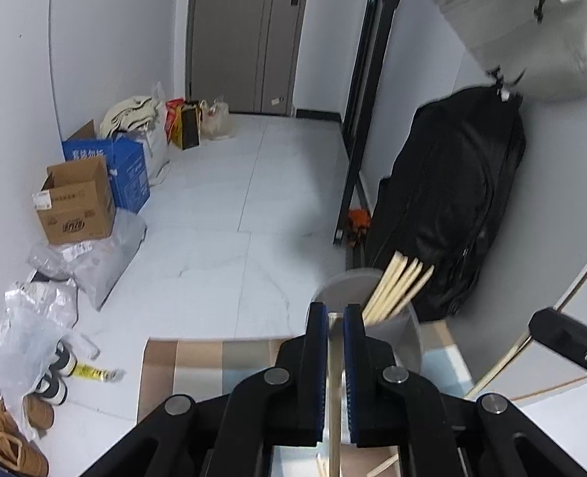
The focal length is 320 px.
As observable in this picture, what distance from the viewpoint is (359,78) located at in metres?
1.935

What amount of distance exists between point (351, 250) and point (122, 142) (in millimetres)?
1048

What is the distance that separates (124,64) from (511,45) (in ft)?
5.757

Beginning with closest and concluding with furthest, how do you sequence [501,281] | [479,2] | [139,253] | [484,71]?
[479,2]
[484,71]
[501,281]
[139,253]

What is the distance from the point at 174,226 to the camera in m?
1.249

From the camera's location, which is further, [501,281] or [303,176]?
[303,176]

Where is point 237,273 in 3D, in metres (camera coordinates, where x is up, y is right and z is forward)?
(-0.121, -0.197, 1.087)

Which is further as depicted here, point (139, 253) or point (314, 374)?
point (139, 253)

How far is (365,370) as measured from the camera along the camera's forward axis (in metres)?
0.080

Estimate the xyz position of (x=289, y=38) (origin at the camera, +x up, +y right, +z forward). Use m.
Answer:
(1.444, -0.069, 1.982)

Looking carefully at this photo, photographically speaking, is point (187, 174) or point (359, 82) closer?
point (187, 174)

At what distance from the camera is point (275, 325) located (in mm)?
937

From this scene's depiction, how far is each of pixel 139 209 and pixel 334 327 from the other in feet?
4.535

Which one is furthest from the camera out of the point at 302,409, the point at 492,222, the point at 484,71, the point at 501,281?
the point at 501,281

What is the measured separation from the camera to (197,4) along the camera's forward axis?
1.795 meters

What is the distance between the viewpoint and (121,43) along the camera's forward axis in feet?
4.043

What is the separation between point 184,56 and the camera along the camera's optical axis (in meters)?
2.011

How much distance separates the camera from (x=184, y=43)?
1.945 metres

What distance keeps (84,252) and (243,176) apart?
90.0 cm

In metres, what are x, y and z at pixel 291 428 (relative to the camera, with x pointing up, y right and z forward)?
(-0.046, -0.002, 0.067)

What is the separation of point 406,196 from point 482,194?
170 mm

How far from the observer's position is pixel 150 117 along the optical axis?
1.208 metres

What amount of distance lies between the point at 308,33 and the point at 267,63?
0.380 metres
